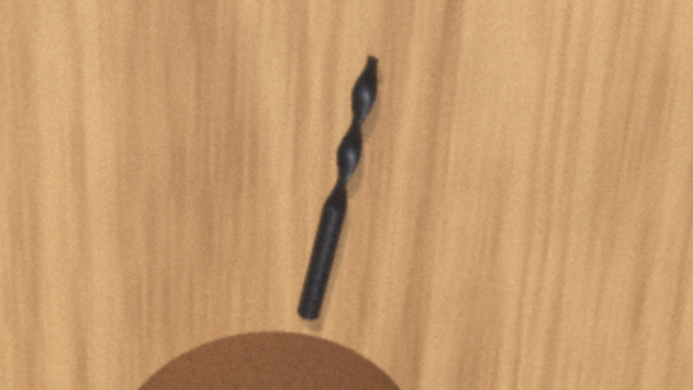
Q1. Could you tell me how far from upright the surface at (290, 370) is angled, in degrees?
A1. 1 deg

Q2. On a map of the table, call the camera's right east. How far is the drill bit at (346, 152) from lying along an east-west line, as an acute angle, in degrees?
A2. 76 deg

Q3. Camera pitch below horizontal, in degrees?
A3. 68 deg

